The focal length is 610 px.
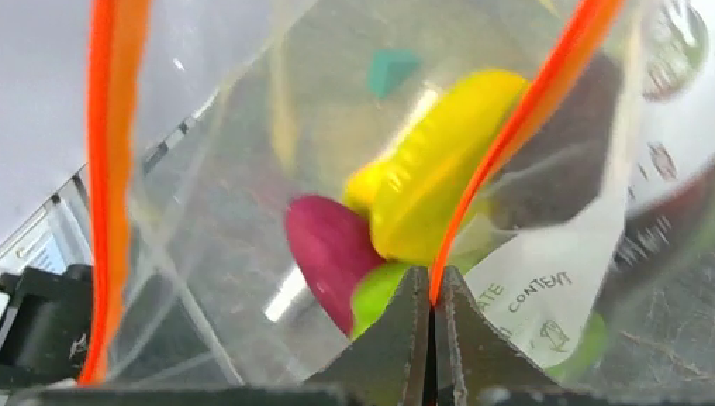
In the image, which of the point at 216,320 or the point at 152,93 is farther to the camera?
the point at 152,93

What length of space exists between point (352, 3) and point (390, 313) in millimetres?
556

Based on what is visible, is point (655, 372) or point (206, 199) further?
point (206, 199)

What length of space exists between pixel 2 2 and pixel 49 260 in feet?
0.786

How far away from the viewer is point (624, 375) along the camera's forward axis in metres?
0.326

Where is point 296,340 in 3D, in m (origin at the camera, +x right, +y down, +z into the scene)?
(-0.043, 0.100, 0.450)

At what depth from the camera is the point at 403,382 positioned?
0.260 ft

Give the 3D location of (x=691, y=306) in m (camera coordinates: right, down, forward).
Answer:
(0.190, 0.059, 0.323)

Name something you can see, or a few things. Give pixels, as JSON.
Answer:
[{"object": "magenta sweet potato", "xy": [330, 250]}, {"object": "fake food", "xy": [438, 172]}]

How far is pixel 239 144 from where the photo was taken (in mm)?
593

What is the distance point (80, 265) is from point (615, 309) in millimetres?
332

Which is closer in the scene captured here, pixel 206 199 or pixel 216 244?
pixel 216 244

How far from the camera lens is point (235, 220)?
0.540m

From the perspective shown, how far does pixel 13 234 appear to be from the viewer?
2.269 ft

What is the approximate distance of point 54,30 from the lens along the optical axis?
1.986 ft

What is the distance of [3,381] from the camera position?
0.356m

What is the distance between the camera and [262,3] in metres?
0.674

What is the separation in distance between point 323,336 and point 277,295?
0.058 metres
